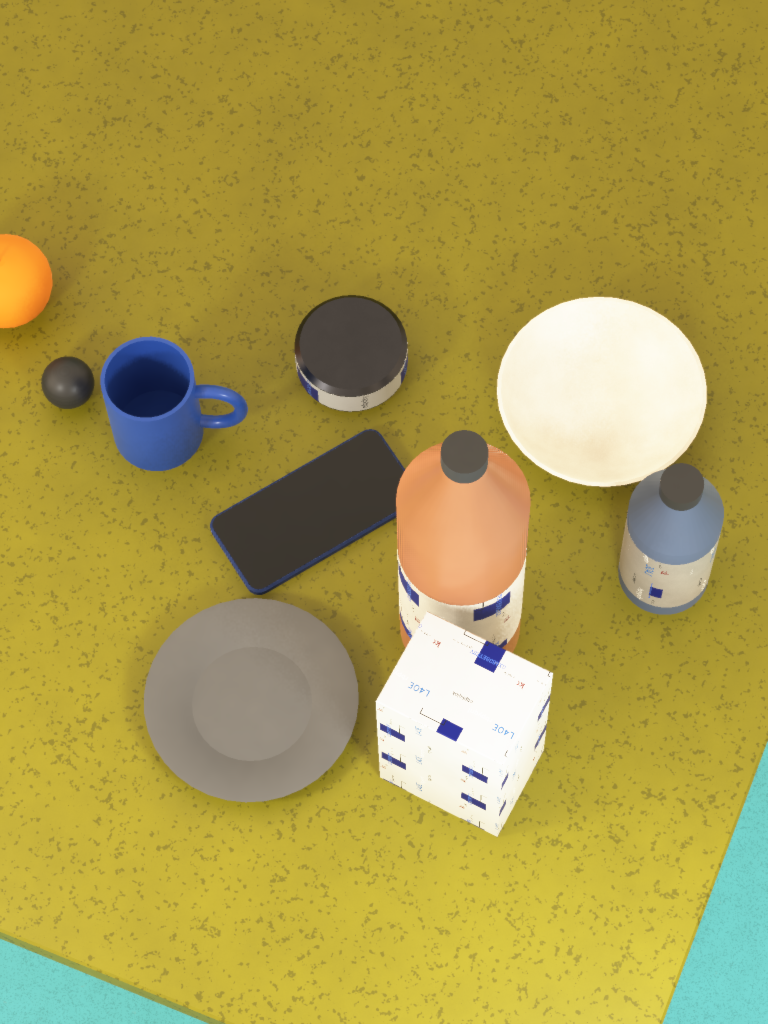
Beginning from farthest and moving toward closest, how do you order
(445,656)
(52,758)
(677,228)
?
1. (677,228)
2. (52,758)
3. (445,656)

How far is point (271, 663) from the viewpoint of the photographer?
200.4 centimetres

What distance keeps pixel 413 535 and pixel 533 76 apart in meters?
0.55

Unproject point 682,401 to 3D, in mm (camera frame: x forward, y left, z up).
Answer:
(2064, -223, 83)

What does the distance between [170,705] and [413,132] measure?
51.1 cm

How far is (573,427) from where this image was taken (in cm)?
207.3

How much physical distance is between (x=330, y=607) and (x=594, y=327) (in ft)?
0.97

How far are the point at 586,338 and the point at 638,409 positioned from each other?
6.8 cm

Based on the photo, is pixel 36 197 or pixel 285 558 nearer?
pixel 285 558

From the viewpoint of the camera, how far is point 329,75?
2.20 meters

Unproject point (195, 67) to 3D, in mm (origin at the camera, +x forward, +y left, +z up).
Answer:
(2205, 151, 355)

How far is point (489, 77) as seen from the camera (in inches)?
86.51

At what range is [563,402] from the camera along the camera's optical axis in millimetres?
2082

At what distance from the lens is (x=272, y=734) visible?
6.507ft

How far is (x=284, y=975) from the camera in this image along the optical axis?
6.297 feet

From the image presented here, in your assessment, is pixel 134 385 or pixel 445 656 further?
pixel 134 385

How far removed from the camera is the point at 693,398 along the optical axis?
205.5 cm
